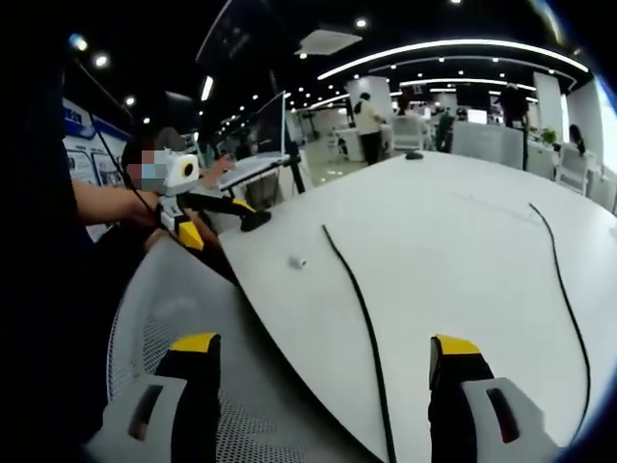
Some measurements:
Input: How far away from the viewer does the surface at (369, 316) sit, in centimetres?
Output: 25.0 cm.
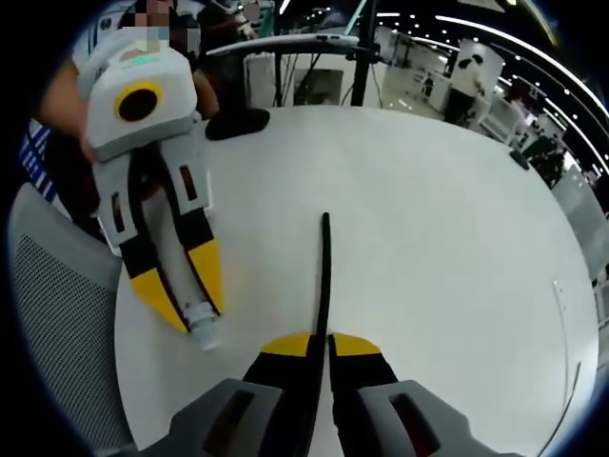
Input: How far away from the viewer does the surface at (349, 154) sit, in centimetres?
Output: 24.0 cm.
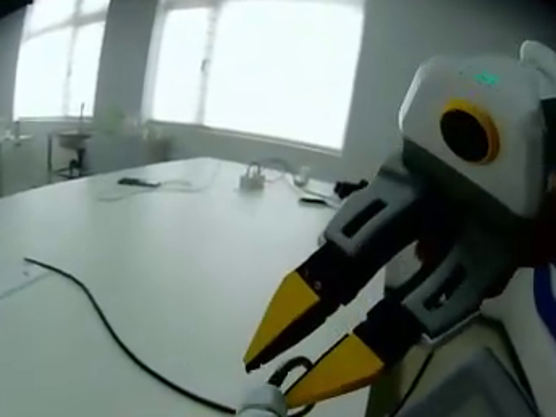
Input: How far away from the viewer does the surface at (15, 249) sit, in centimetres?
Output: 58.8 cm.
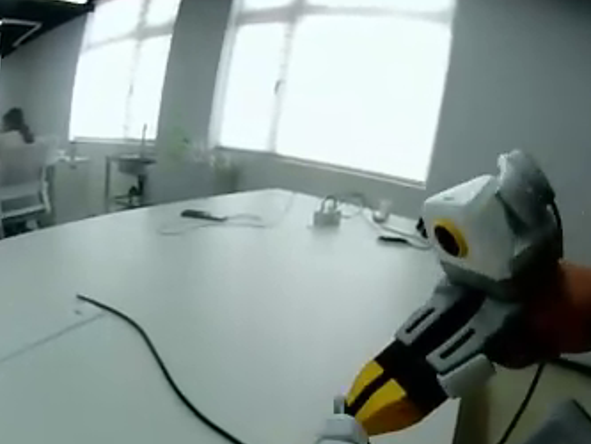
Input: How far away from the viewer does the surface at (275, 251) sit, in centimetres?
Output: 105.6 cm.
